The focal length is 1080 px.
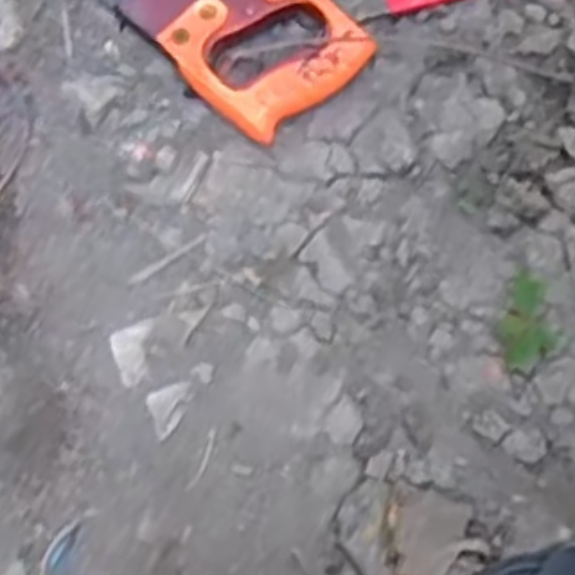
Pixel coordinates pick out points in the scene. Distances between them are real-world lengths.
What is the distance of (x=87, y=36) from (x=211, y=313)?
218 mm

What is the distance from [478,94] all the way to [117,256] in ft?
0.91

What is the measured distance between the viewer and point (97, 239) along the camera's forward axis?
733mm

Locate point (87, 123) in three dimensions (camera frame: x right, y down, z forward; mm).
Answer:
(-140, -115, 748)

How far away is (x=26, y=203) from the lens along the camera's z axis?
29.06 inches

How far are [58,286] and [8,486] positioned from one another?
5.27 inches

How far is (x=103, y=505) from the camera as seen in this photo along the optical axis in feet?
2.36

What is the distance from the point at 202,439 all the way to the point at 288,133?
215 mm

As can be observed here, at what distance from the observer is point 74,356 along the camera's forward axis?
0.73 m

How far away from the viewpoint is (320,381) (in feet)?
2.39

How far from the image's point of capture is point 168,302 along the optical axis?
733mm

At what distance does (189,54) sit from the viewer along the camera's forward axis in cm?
73.7

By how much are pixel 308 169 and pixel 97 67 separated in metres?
0.17

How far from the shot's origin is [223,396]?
72.9 centimetres

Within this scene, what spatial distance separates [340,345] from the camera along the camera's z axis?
73.1cm

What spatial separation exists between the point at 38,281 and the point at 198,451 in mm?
157

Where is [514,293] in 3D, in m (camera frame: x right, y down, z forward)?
(0.148, 0.004, 0.714)

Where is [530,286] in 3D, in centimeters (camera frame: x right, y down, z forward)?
(15.9, -0.1, 71.4)
